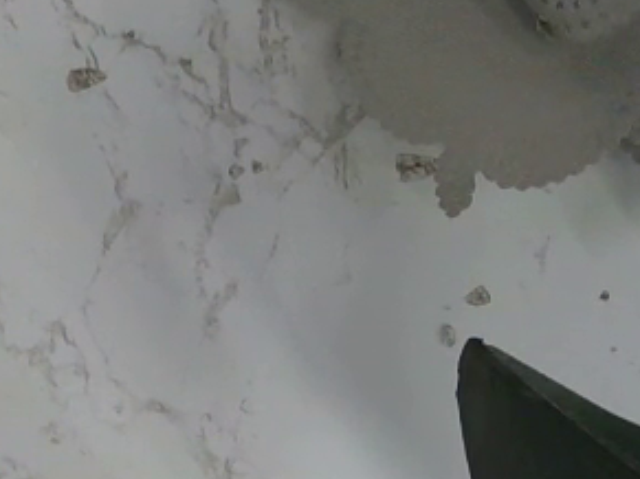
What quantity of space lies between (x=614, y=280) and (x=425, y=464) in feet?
0.209

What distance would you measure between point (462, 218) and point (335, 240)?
3.0 cm

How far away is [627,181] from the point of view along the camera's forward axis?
0.196 meters

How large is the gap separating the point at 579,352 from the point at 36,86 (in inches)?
5.82

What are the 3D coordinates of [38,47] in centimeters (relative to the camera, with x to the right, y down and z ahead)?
(-7.2, -4.9, 21.4)

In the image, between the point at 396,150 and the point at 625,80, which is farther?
the point at 396,150

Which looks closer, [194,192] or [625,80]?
[625,80]

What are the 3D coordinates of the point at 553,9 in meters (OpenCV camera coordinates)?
(0.045, -0.044, 0.174)

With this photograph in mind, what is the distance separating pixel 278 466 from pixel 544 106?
112 mm

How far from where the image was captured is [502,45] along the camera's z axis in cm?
18.3

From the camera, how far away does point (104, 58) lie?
0.695 feet

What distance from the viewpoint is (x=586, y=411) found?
11.4 centimetres

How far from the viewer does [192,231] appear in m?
0.217

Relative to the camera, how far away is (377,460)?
0.220 meters

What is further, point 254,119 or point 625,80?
point 254,119

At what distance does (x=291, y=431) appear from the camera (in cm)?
22.3

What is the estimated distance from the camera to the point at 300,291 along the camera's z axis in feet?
0.704

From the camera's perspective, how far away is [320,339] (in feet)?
0.710

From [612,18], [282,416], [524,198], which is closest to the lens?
[612,18]

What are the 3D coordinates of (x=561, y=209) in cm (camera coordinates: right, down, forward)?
(5.3, -0.6, 20.0)

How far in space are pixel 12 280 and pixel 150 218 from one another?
4.6 cm

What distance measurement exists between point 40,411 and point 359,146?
11.7 cm

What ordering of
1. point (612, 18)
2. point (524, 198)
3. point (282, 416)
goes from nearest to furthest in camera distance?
point (612, 18) → point (524, 198) → point (282, 416)
